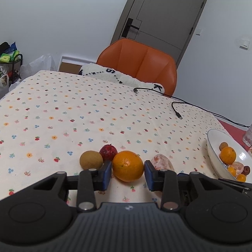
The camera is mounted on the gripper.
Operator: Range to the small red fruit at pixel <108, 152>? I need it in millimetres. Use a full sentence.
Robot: The small red fruit at pixel <108, 152> lies at roughly 179 millimeters from the camera.
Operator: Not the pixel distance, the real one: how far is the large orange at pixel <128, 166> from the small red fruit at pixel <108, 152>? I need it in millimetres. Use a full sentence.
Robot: A straight line from the large orange at pixel <128, 166> to the small red fruit at pixel <108, 152> would be 39 millimeters long.
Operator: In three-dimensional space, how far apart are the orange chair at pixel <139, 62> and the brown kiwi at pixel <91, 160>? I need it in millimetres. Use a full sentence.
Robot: In the real scene, the orange chair at pixel <139, 62> and the brown kiwi at pixel <91, 160> are separated by 791 millimeters, point to point.
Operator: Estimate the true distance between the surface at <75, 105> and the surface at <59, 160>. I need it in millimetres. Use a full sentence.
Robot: The distance separating the surface at <75, 105> and the surface at <59, 160> is roughly 139 millimeters.
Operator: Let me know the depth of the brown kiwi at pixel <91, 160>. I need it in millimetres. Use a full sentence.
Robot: The estimated depth of the brown kiwi at pixel <91, 160> from the camera is 156 millimeters.
